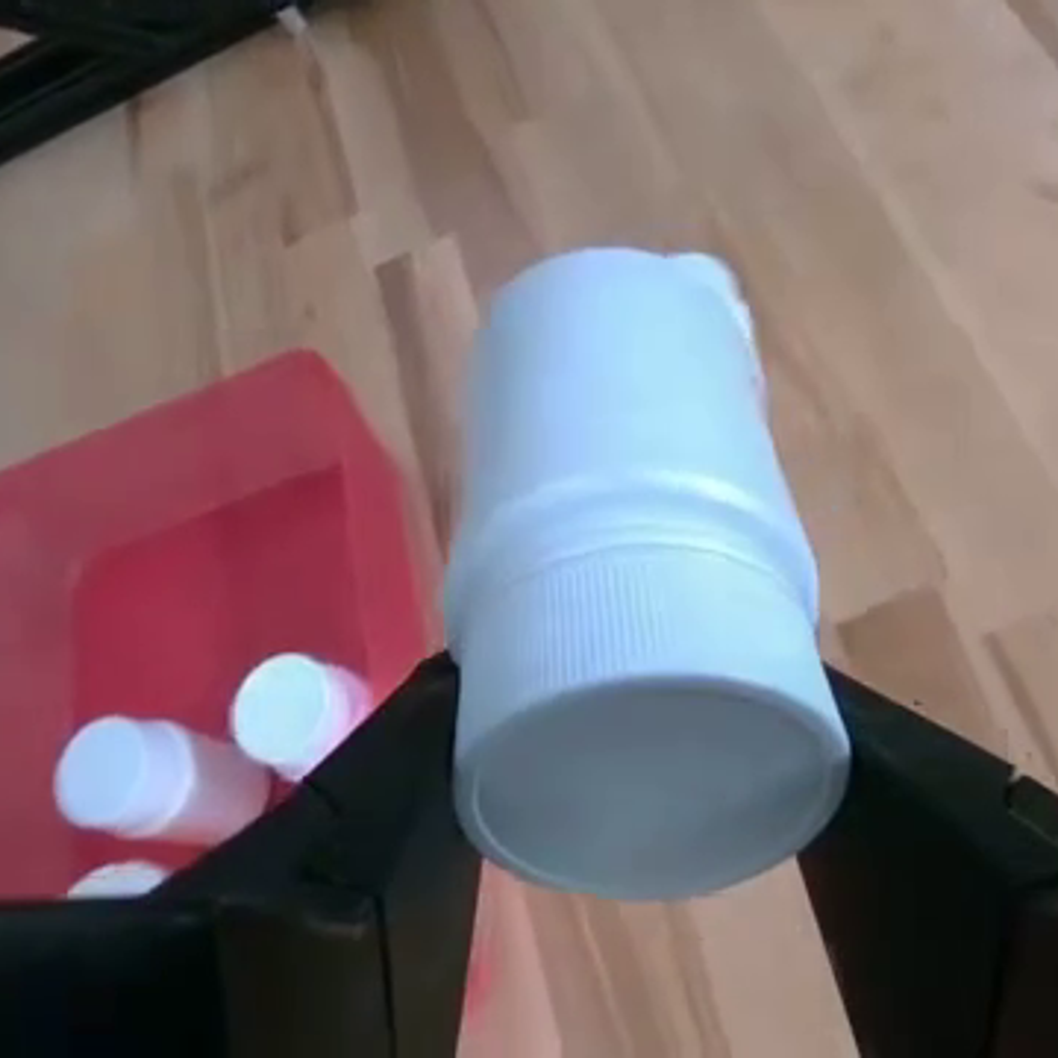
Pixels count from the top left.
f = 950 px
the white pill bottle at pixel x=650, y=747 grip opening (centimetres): 3.7
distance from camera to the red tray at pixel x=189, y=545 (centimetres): 43.4
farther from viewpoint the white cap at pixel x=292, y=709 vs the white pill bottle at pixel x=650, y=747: white cap
